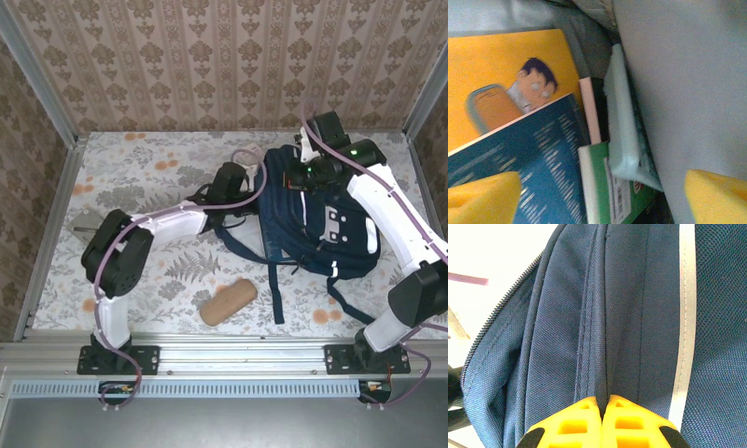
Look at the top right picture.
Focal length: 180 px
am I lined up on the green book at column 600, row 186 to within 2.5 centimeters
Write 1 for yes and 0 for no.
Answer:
0
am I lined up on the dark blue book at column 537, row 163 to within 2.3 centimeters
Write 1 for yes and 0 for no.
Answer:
0
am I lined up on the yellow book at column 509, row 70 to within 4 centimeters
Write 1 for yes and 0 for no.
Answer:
0
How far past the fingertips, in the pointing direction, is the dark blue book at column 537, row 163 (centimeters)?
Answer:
4 centimeters
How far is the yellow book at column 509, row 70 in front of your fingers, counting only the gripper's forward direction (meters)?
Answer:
0.07 meters
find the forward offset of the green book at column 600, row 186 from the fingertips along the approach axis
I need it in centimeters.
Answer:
5 centimeters
